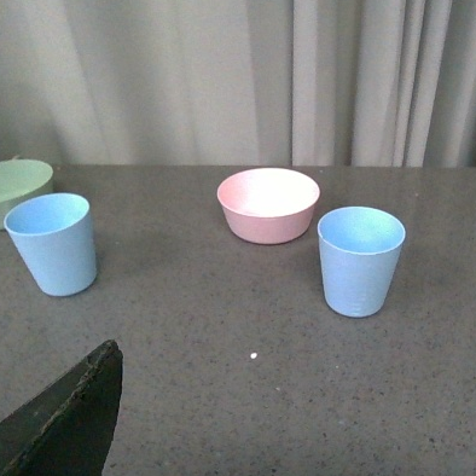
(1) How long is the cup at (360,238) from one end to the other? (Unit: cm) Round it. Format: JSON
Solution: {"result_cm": 10}
